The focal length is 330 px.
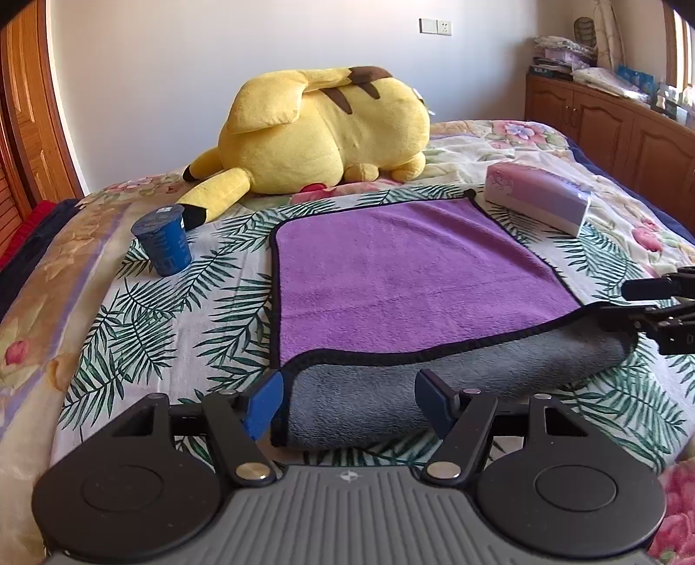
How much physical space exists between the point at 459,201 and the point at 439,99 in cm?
135.3

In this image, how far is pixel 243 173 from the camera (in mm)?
466

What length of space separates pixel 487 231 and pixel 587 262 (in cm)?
14.0

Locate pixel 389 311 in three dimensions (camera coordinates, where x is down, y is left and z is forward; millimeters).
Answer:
(9, -32, 268)

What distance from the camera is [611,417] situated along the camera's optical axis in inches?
6.64

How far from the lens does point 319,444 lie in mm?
166

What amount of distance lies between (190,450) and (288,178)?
0.431 m

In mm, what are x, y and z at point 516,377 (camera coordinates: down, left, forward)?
(51, -109, 190)

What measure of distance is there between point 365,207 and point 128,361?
0.339 meters

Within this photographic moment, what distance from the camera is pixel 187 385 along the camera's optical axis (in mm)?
222

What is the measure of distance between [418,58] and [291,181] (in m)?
1.298

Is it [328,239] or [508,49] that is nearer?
[328,239]

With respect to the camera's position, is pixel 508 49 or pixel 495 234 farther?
pixel 508 49

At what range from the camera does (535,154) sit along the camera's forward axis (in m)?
0.667

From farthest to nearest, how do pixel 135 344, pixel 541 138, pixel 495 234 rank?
pixel 541 138 > pixel 495 234 > pixel 135 344

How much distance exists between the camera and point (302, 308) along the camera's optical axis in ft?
0.899

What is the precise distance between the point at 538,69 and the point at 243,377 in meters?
1.977

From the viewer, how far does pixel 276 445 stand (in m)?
0.168

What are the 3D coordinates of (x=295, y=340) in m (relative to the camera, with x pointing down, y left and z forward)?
(0.030, 0.043, 0.244)

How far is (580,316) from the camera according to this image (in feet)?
0.739

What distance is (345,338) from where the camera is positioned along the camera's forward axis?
0.247 meters

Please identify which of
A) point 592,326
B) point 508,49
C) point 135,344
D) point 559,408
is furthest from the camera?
point 508,49

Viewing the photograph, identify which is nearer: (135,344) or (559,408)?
(559,408)
